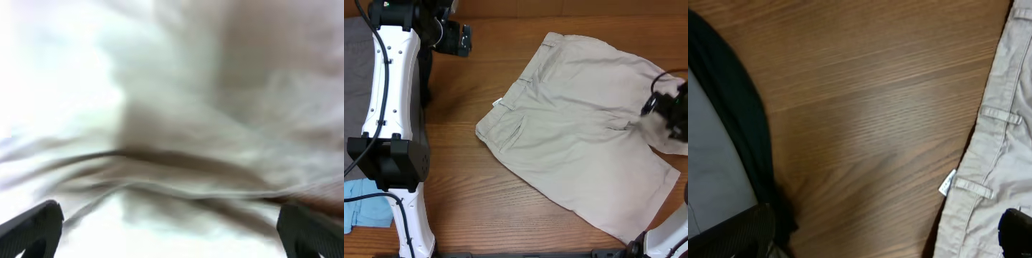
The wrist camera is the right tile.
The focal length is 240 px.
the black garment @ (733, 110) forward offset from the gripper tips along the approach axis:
18.1 cm.
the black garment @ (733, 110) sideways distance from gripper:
Left: 17.6 cm.
